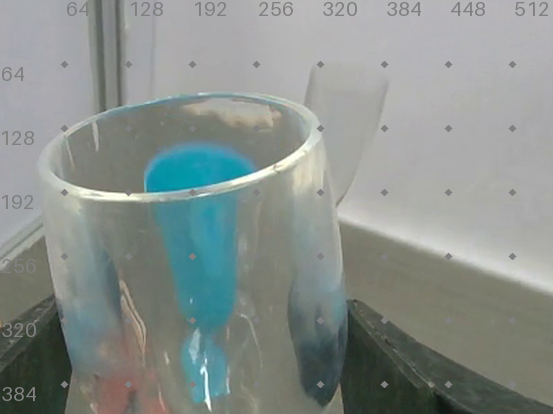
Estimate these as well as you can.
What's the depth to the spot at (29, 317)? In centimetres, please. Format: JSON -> {"result_cm": 11.8}
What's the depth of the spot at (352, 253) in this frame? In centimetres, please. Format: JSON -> {"result_cm": 56.8}
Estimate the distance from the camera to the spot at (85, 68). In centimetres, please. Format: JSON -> {"result_cm": 60.2}
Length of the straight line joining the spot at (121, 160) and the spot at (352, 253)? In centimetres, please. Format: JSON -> {"result_cm": 45.9}
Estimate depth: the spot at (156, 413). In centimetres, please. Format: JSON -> {"result_cm": 10.6}
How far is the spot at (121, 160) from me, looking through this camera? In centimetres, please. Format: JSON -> {"result_cm": 12.7}
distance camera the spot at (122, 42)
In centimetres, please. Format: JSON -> {"result_cm": 60.8}
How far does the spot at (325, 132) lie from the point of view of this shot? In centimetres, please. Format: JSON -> {"result_cm": 38.7}
